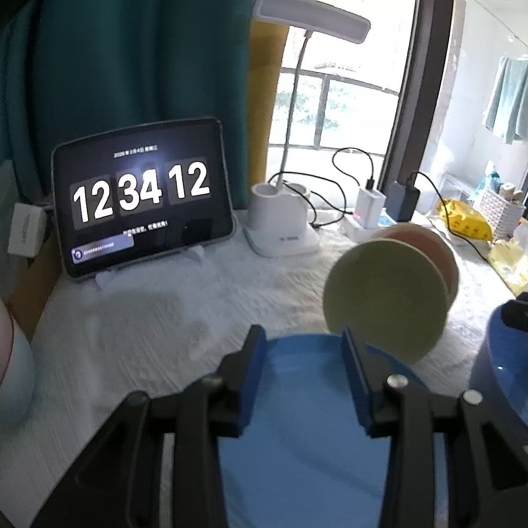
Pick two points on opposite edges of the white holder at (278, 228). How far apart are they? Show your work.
True size ≈ 9.1 cm
Edges: (246, 222), (307, 216)
Size in the image = √((307 − 246)² + (222 − 216)²) = 61 px
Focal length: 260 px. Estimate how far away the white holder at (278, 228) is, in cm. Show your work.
Depth = focal length × true size ÷ size in the image = 260 × 9.1 ÷ 61 = 38.8 cm
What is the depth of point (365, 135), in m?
1.96
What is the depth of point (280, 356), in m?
0.20
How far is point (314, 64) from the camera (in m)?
1.44
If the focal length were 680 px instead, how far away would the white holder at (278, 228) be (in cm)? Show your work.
Depth = focal length × true size ÷ size in the image = 680 × 9.1 ÷ 61 = 101.4 cm
